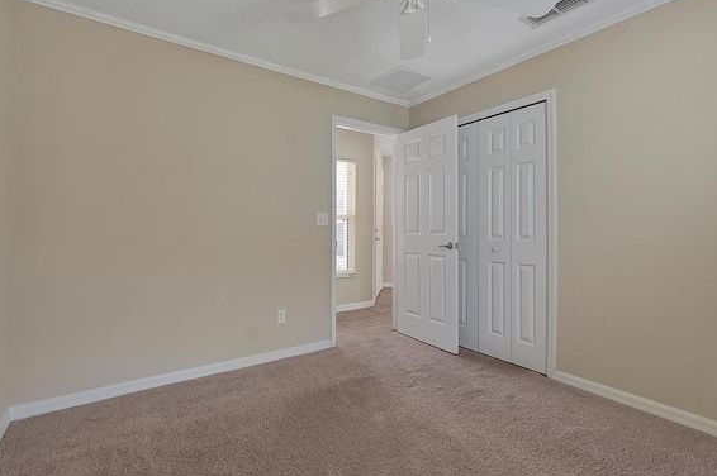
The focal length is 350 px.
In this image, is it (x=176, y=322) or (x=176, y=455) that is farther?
(x=176, y=322)

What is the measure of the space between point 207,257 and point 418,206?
6.53 ft

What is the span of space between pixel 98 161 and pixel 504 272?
3.08 metres

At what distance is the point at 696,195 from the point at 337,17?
237 centimetres

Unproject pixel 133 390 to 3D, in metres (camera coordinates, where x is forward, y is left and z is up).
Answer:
(2.38, 1.53, -1.04)

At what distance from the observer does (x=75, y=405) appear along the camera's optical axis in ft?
7.18

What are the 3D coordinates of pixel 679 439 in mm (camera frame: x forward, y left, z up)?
(1825, -1692, -1065)

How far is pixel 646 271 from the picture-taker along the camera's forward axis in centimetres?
214

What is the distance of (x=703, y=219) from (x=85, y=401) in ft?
12.6

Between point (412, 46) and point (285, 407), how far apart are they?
2264mm

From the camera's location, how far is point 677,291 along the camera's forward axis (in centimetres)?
202

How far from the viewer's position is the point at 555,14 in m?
2.25

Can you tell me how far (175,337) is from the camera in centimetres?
255

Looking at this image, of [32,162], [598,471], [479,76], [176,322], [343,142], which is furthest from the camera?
[343,142]

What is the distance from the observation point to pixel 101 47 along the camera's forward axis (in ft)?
7.54

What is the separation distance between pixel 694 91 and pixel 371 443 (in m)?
2.61

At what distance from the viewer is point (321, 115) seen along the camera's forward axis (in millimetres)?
3247

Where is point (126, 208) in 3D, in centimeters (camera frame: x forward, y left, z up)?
(237, 157, 20)

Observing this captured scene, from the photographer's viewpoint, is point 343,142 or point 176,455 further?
point 343,142

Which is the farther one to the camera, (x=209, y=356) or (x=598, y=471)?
(x=209, y=356)

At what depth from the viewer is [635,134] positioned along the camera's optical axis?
2.20 m

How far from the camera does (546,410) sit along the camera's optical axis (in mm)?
2117

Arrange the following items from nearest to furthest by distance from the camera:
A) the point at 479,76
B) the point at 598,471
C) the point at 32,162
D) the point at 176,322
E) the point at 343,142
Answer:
the point at 598,471
the point at 32,162
the point at 176,322
the point at 479,76
the point at 343,142
